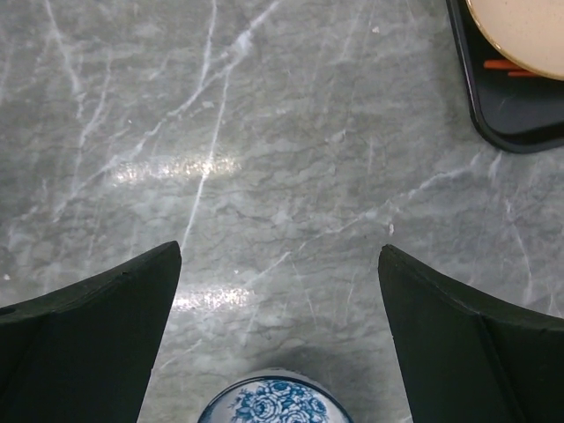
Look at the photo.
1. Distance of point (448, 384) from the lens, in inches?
3 in from the camera.
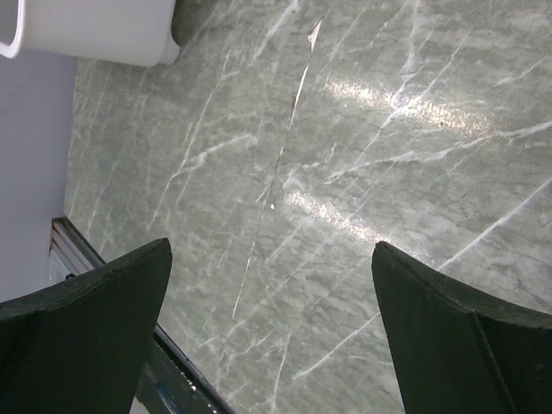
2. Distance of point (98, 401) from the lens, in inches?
4 in from the camera.
